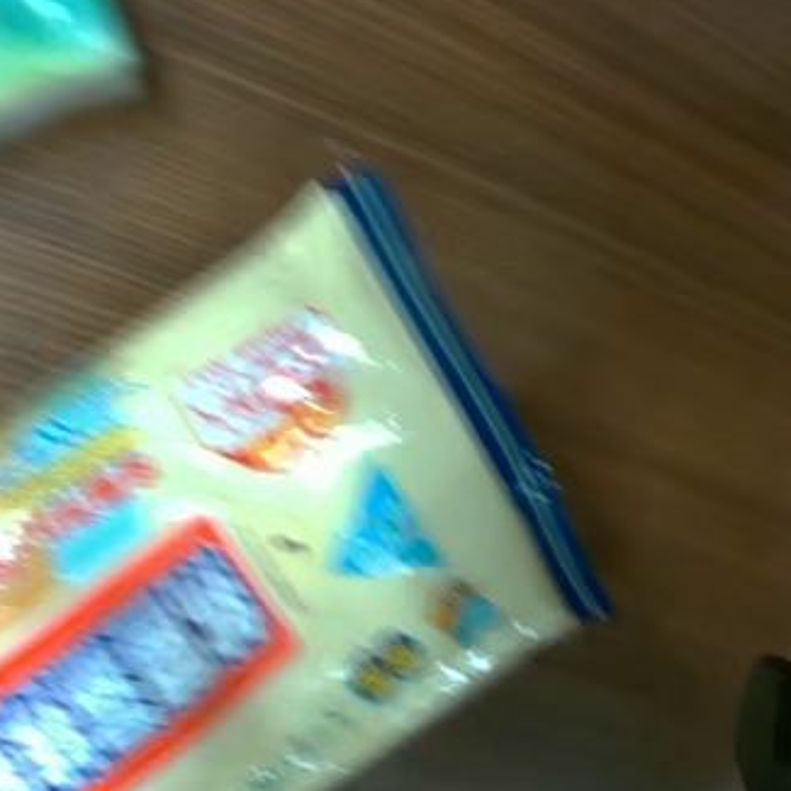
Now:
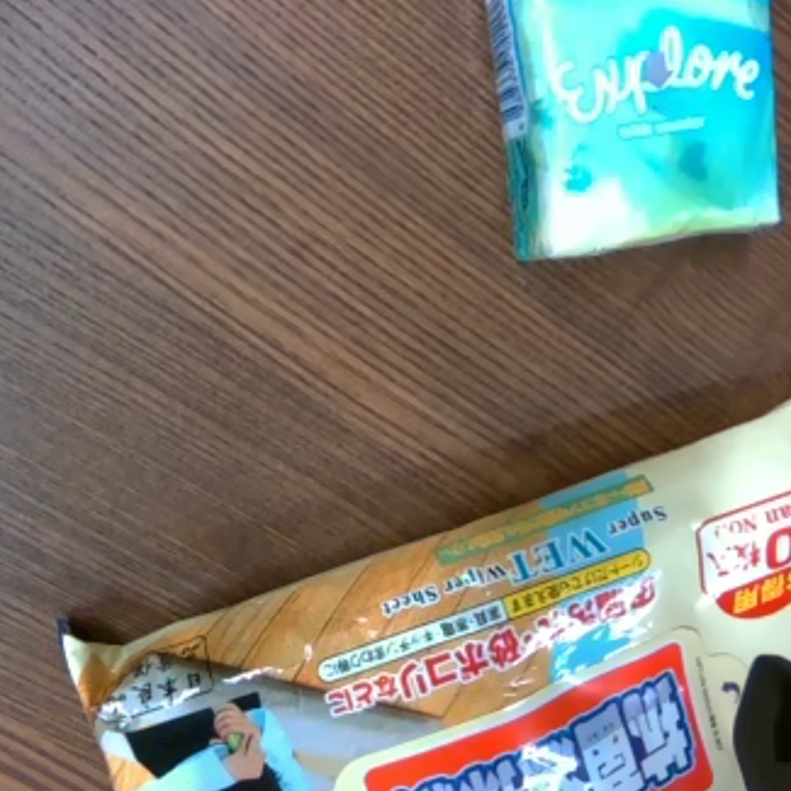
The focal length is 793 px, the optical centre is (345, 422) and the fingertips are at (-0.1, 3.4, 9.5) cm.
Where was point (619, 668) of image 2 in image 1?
[141, 555]
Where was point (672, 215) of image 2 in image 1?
[12, 71]
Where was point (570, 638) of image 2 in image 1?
[72, 538]
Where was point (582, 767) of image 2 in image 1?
[134, 668]
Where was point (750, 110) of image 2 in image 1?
out of view
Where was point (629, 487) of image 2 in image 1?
[87, 361]
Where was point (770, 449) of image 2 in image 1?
[235, 289]
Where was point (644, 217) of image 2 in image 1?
out of view
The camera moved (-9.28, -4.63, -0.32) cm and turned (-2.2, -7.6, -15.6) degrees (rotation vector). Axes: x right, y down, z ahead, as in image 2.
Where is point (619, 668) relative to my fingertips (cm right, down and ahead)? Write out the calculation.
Same point in image 1: (141, 555)
Lens distortion: small
Corrected for the turn = (141, 555) rotated by (2.2, 7.6, 15.6) degrees = (226, 477)
Shift in x = 226 - 619 = -393 px
Pixels from centre = 226 - 345 = -119 px
Depth = (focal length × move right - pixels from centre × move ahead) / shift = (793 × (-9.28) - (-119) × (-0.32)) / (-393) = (-7359.04 - 38.08) / (-393) = -7397.12 / (-393) = 18.8 cm
Right of the camera = (x - centre x) × depth / focal length = (619 - 345) × 18.8 / 793 = 6.5 cm
Down from the camera = (y - centre y) × depth / focal length = (668 - 422) × 18.8 / 793 = 5.8 cm
From the fingertips = (right, down, depth) - fingertips = (6.5, 5.8, 18.8) - (-0.1, 3.4, 9.5) = (6.6, 2.4, 9.3) cm
If I closed now, would that point be between the fingertips? no
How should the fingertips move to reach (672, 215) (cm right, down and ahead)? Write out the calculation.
Same point in image 1: (12, 71)
Lens distortion: small
Corrected for the turn = (12, 71) rotated by (2.2, 7.6, 15.6) degrees = (230, -14)
Shift in x = 230 - 672 = -442 px
Pixels from centre = 230 - 345 = -115 px
Depth = (focal length × move right - pixels from centre × move ahead) / shift = (793 × (-9.28) - (-115) × (-0.32)) / (-442) = (-7359.04 - 36.8) / (-442) = -7395.84 / (-442) = 16.7 cm
Right of the camera = (x - centre x) × depth / focal length = (672 - 345) × 16.7 / 793 = 6.9 cm
Down from the camera = (y - centre y) × depth / focal length = (215 - 422) × 16.7 / 793 = -4.4 cm
From the fingertips = (right, down, depth) - fingertips = (6.9, -4.4, 16.7) - (-0.1, 3.4, 9.5) = (7.0, -7.8, 7.2) cm
If I closed now, would that point be between the fingertips? no
